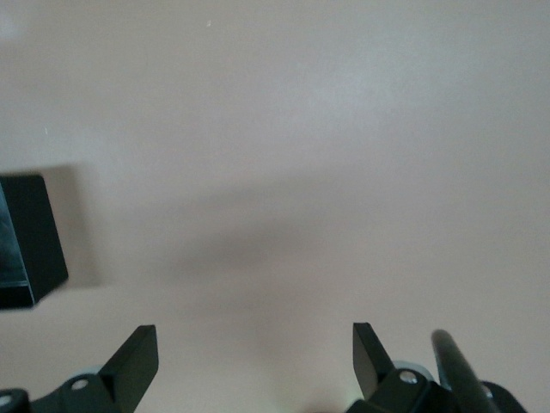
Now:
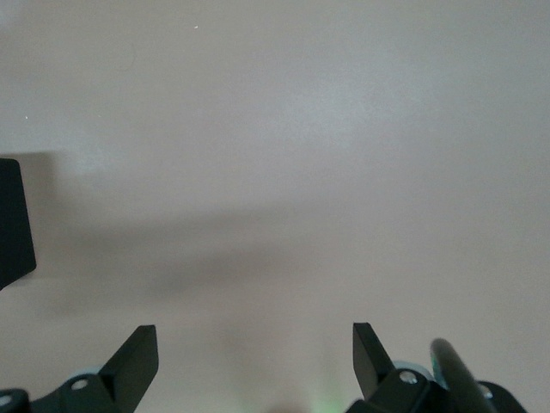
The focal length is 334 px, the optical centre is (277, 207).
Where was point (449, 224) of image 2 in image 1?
[488, 215]
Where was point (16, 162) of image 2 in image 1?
[40, 177]
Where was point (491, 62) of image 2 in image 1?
[535, 35]
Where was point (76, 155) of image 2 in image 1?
[97, 165]
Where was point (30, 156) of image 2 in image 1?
[53, 169]
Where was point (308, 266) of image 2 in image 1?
[338, 265]
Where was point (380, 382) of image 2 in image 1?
on the gripper
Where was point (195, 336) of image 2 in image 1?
[227, 339]
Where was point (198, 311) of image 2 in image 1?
[228, 313]
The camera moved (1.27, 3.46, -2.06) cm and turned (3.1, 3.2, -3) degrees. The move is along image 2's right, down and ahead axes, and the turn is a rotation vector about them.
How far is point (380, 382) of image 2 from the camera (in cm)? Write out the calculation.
Match in image 1: it moves with the camera, so can't triangulate
Depth ≈ 11.3 cm
